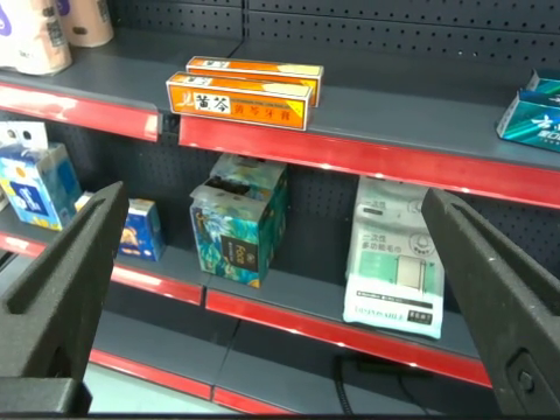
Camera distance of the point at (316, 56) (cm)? 65.7 cm.
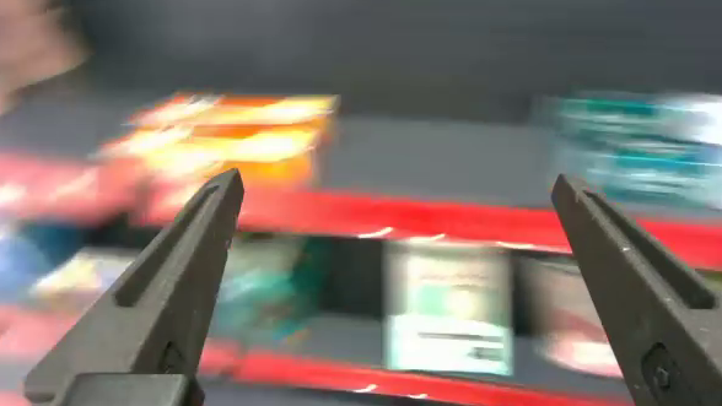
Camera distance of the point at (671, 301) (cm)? 7.6 cm.
